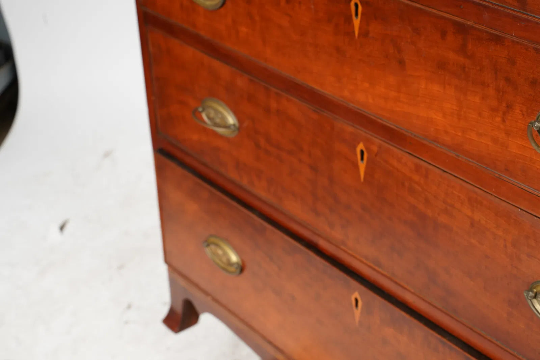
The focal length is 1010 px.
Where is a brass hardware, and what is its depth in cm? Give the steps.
Position in the image: (216, 117)
Edge pixels: (198, 106), (237, 131)
Span in the image = √((237 − 198)² + (131 − 106)²) = 46 px
Physical span ≈ 7.6 cm
Distance = focal length × physical span / span in the image = 1010 × 7.6 / 46 = 166.9 cm
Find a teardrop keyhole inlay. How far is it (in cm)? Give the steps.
Position in the image: (361, 159)
Edge pixels: (361, 142), (362, 182)
Span in the image = √((362 − 361)² + (182 − 142)²) = 40 px
Physical span ≈ 5.7 cm
Distance = focal length × physical span / span in the image = 1010 × 5.7 / 40 = 143.9 cm
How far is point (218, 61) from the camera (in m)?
1.585
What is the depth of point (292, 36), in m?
1.441
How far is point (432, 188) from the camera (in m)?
1.394
